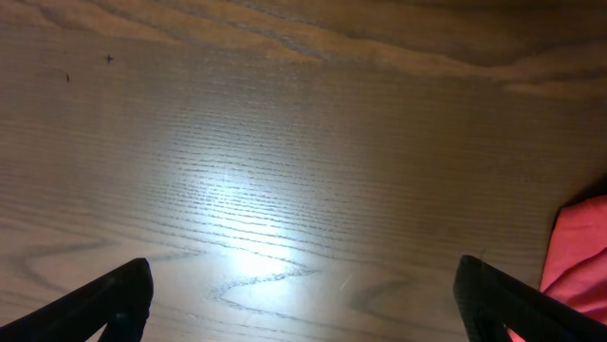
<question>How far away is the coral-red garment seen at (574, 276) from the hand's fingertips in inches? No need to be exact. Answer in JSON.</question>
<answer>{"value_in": 12}</answer>
